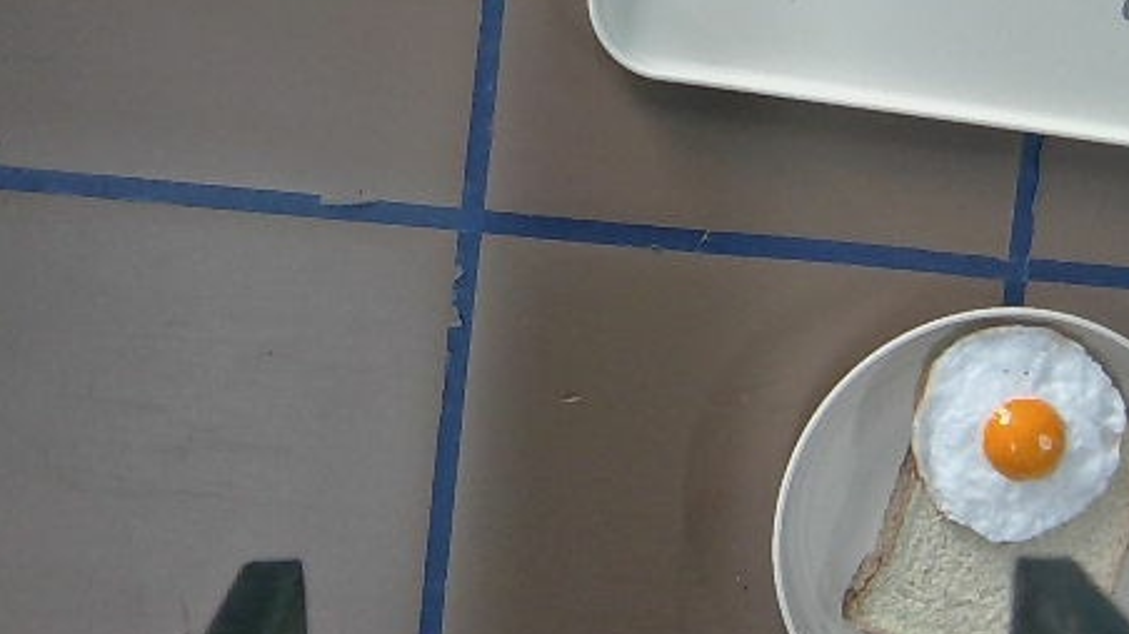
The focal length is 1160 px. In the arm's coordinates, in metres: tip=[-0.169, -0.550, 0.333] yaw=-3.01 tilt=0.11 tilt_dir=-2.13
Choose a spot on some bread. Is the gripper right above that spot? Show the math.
Bread: pixel (932, 592)
Going straight down, the gripper lands at: (538, 290)
Gap right in the image ≈ 0.165 m
Gap up in the image ≈ -0.135 m
Image right, in the arm's axes = (cos(yaw), sin(yaw)) = (cos(-3.01), sin(-3.01)) = (-0.991, -0.131)
Image up, in the arm's axes = (-sin(yaw), cos(yaw)) = (0.131, -0.991)
Move = gap right × image right + gap up × image up = 0.165 × (-0.991, -0.131) + (-0.135) × (0.131, -0.991) = (-0.181, 0.112) m
New position = tip + move = (-0.169, -0.550) + (-0.181, 0.112) = (-0.350, -0.438) m
Distance to move = √((-0.181)² + 0.112²) = 0.213 m
Lined up (within 0.02 m)? 0.213 ≥ 0.02, so no
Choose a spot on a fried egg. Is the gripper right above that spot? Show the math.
Fried egg: pixel (1020, 418)
Going straight down, the gripper lands at: (538, 290)
Gap right in the image ≈ 0.196 m
Gap up in the image ≈ -0.056 m
Image right, in the arm's axes = (cos(yaw), sin(yaw)) = (cos(-3.01), sin(-3.01)) = (-0.991, -0.131)
Image up, in the arm's axes = (-sin(yaw), cos(yaw)) = (0.131, -0.991)
Move = gap right × image right + gap up × image up = 0.196 × (-0.991, -0.131) + (-0.056) × (0.131, -0.991) = (-0.202, 0.030) m
New position = tip + move = (-0.169, -0.550) + (-0.202, 0.030) = (-0.371, -0.520) m
Distance to move = √((-0.202)² + 0.030²) = 0.204 m
Lined up (within 0.02 m)? 0.204 ≥ 0.02, so no
